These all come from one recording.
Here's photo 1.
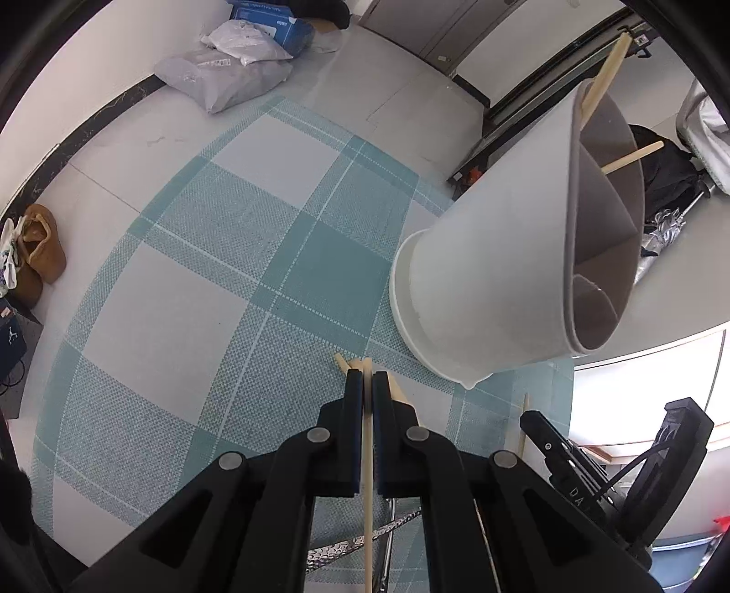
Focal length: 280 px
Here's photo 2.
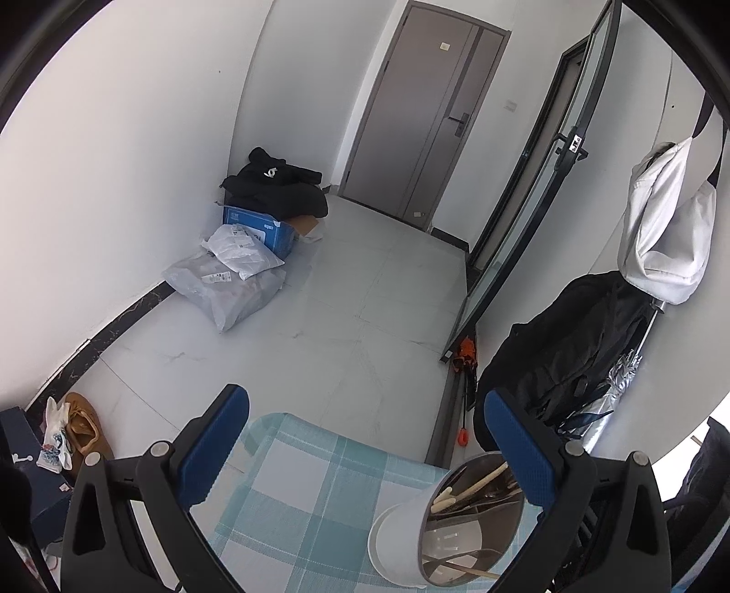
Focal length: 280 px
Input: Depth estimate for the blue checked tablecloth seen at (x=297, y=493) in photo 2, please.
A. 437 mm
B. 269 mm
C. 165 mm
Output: B. 269 mm
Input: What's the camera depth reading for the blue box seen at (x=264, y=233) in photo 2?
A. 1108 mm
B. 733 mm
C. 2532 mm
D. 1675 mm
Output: A. 1108 mm
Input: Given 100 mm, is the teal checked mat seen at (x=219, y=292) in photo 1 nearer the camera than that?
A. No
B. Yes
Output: A. No
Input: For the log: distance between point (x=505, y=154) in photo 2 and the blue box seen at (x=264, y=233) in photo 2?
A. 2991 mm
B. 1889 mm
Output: B. 1889 mm
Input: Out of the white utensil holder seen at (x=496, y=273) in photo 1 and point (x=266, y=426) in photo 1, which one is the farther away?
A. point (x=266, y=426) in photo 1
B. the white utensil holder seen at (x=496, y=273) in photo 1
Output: A. point (x=266, y=426) in photo 1
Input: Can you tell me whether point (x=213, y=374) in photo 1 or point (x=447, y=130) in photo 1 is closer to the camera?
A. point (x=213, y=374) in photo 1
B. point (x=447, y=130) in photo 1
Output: A. point (x=213, y=374) in photo 1
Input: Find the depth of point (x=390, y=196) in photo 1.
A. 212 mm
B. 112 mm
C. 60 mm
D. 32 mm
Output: A. 212 mm
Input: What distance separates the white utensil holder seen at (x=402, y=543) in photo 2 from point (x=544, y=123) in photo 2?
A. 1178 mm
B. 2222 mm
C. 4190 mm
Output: B. 2222 mm
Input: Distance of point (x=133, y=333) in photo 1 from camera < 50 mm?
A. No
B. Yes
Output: A. No
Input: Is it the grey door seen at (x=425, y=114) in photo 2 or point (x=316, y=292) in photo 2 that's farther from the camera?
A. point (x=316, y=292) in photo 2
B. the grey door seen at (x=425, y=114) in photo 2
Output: B. the grey door seen at (x=425, y=114) in photo 2
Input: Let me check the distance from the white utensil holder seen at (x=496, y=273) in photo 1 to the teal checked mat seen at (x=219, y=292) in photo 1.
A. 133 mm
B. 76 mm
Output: A. 133 mm
